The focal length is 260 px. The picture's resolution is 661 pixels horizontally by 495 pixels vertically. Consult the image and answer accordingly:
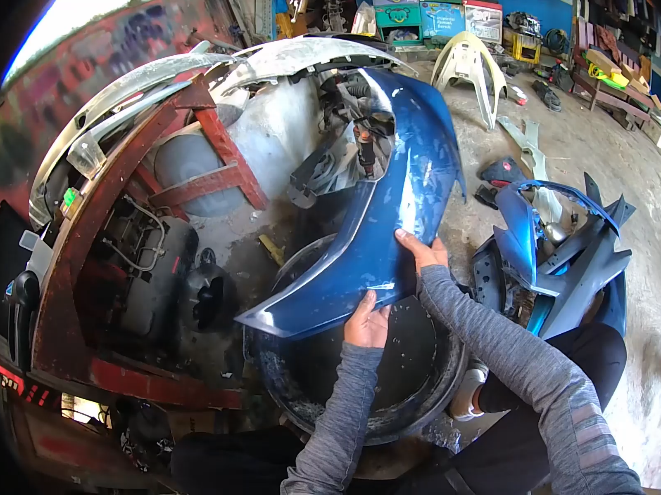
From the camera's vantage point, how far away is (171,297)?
75.0 cm

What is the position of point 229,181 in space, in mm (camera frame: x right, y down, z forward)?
(-377, -246, 873)

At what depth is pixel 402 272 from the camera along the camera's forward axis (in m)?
0.420

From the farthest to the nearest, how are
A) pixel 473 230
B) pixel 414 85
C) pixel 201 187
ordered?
pixel 201 187 → pixel 473 230 → pixel 414 85

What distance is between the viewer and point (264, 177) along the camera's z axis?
967 mm

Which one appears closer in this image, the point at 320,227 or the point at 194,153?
the point at 320,227

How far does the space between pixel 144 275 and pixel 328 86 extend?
136.9 centimetres

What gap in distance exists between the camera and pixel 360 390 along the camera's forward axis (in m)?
0.344

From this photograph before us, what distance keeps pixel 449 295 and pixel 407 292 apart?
11.1 cm

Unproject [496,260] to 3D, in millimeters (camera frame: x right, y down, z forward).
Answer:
(525, 37, 681)

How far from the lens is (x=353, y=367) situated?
1.186 ft

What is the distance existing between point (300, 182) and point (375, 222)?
0.418 m

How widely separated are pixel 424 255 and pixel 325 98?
4.327 ft

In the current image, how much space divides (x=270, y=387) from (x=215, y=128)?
74.4cm

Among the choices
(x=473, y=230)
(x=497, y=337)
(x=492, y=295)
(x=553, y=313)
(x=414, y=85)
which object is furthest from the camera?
(x=473, y=230)

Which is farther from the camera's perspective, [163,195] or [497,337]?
[163,195]

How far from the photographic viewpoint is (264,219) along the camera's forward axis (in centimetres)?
105.0

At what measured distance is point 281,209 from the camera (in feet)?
3.433

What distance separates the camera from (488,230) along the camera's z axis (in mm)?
784

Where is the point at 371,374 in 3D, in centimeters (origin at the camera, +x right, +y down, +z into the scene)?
(6.2, 20.1, 36.3)

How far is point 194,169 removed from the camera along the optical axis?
36.47 inches

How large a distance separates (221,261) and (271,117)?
603 millimetres

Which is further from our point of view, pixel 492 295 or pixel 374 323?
pixel 492 295
